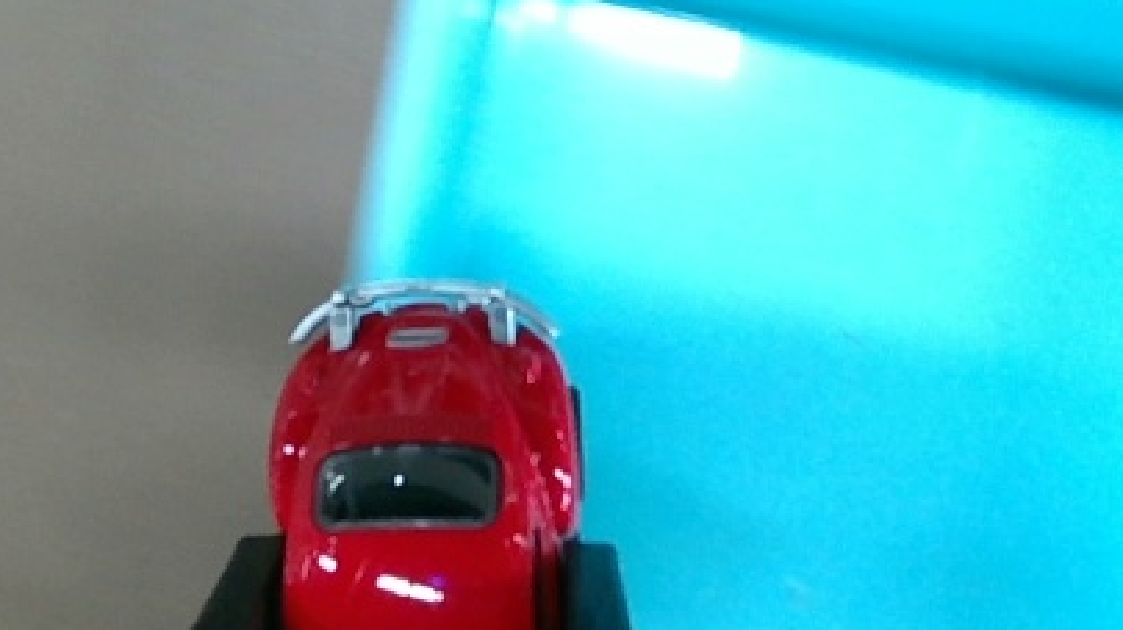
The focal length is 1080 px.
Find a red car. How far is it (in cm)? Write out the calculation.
Position in the image: (425, 459)
Opposite edges: (284, 578), (558, 578)
Span in pixels = 558 - 284 = 274 px
Physical span ≈ 3.5 cm
Depth = focal length × physical span / span in pixels = 1080 × 3.5 / 274 = 13.8 cm
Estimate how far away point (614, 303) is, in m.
0.287
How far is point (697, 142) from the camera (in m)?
0.283
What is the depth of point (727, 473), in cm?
28.9
